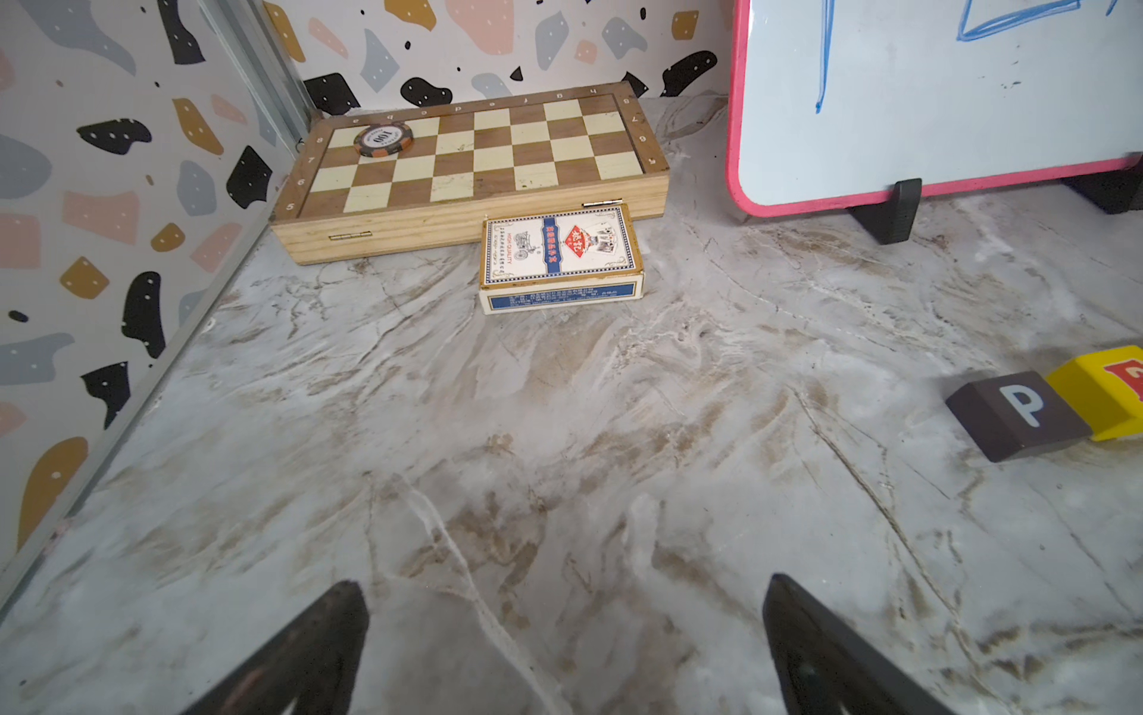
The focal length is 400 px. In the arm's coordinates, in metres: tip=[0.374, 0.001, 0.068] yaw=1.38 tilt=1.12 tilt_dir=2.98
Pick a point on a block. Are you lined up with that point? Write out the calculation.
Block: at (1018, 420)
Spot straight below the gripper: (576, 633)
Gap right in the image ≈ 0.176 m
Gap up in the image ≈ 0.065 m
Image right, in the arm's axes = (cos(yaw), sin(yaw)) = (cos(1.38), sin(1.38)) = (0.190, 0.982)
Image up, in the arm's axes = (-sin(yaw), cos(yaw)) = (-0.982, 0.190)
Move = gap right × image right + gap up × image up = 0.176 × (0.190, 0.982) + 0.065 × (-0.982, 0.190) = (-0.030, 0.185) m
Target = tip + move = (0.374, 0.001) + (-0.030, 0.185) = (0.344, 0.186) m
Distance to move = √((-0.030)² + 0.185²) = 0.187 m
Lined up (within 0.02 m)? 0.187 ≥ 0.02, so no
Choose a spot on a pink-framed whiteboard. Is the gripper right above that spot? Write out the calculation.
Pink-framed whiteboard: at (792, 85)
Spot straight below the gripper: (576, 633)
Gap right in the image ≈ 0.116 m
Gap up in the image ≈ 0.214 m
Image right, in the arm's axes = (cos(yaw), sin(yaw)) = (cos(1.38), sin(1.38)) = (0.190, 0.982)
Image up, in the arm's axes = (-sin(yaw), cos(yaw)) = (-0.982, 0.190)
Move = gap right × image right + gap up × image up = 0.116 × (0.190, 0.982) + 0.214 × (-0.982, 0.190) = (-0.188, 0.155) m
Target = tip + move = (0.374, 0.001) + (-0.188, 0.155) = (0.186, 0.156) m
Distance to move = √((-0.188)² + 0.155²) = 0.244 m
Lined up (within 0.02 m)? 0.244 ≥ 0.02, so no
